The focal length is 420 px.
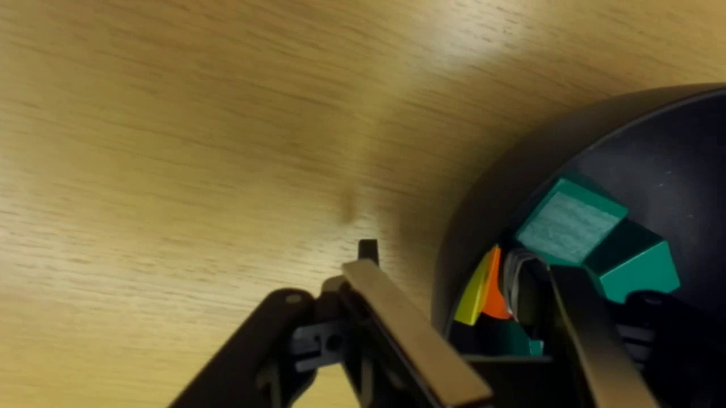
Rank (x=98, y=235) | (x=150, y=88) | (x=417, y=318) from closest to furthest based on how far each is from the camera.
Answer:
(x=417, y=318) → (x=150, y=88) → (x=98, y=235)

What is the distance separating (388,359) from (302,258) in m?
0.11

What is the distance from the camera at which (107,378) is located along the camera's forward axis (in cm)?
20.6

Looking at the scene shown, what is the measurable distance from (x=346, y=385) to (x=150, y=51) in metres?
0.19

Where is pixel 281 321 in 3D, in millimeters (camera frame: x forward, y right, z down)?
(104, -21, 29)

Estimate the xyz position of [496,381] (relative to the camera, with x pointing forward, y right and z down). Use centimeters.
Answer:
(8.7, 2.7, 3.6)

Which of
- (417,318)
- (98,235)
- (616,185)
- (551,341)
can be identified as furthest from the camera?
(616,185)

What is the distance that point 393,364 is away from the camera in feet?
0.29

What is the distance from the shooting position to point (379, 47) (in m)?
0.16

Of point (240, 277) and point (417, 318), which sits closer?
point (417, 318)

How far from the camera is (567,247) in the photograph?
0.567 ft

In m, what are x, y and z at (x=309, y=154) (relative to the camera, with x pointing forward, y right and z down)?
(0.171, -0.023, -0.021)

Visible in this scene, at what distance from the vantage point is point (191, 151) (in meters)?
0.16

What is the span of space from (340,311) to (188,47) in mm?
106

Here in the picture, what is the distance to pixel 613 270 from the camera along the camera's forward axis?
0.602 ft

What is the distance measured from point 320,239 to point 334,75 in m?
0.07

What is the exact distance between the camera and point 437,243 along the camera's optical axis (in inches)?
7.87

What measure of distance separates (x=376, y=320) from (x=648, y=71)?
0.538 ft

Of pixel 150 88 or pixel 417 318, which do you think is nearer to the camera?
pixel 417 318

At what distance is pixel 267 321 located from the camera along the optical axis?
104 millimetres

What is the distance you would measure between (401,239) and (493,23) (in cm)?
9.8

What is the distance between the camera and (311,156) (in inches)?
6.75

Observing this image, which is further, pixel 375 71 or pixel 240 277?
pixel 240 277
